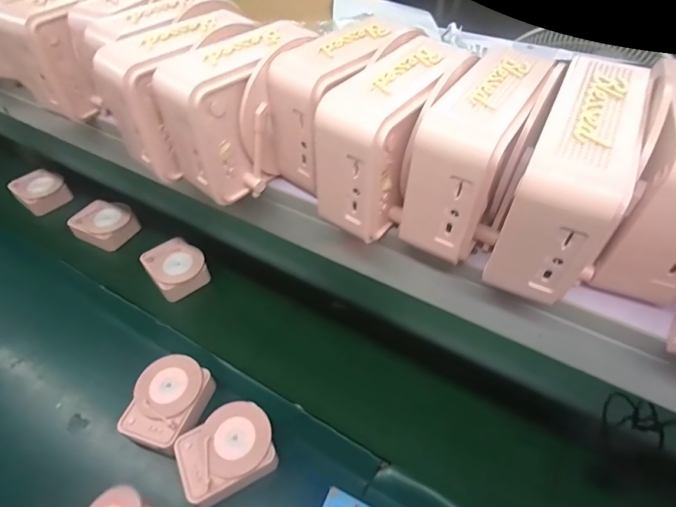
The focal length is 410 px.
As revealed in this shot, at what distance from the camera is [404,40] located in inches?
10.74

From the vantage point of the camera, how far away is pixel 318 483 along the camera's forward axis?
23.32 inches

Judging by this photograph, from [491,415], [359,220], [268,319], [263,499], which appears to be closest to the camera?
[359,220]

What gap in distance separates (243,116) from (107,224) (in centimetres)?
78.5

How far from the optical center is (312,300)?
0.957 m

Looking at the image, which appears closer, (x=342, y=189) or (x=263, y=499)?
(x=342, y=189)

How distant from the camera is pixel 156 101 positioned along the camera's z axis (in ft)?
0.914

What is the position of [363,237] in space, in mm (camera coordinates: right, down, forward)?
(17, -11, 272)

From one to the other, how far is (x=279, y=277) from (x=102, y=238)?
0.400 metres

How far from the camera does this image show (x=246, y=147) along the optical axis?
11.45 inches

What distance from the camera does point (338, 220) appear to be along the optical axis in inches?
10.78

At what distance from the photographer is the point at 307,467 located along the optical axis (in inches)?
23.84

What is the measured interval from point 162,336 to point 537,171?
30.67 inches

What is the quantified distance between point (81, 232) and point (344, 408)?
0.711 meters

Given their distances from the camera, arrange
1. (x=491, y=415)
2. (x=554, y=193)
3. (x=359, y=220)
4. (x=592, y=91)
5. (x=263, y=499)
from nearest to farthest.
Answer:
(x=554, y=193), (x=592, y=91), (x=359, y=220), (x=263, y=499), (x=491, y=415)

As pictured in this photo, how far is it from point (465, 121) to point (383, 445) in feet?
2.551

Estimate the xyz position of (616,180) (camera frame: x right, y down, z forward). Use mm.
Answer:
(121, -32, 177)

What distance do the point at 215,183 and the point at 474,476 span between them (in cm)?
69.6

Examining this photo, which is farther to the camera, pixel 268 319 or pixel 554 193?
pixel 268 319

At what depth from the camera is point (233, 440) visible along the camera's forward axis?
1.905 feet

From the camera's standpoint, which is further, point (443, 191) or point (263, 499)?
point (263, 499)

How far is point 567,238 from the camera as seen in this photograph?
7.79 inches

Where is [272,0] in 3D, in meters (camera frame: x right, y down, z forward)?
(-0.096, -0.368, 0.590)
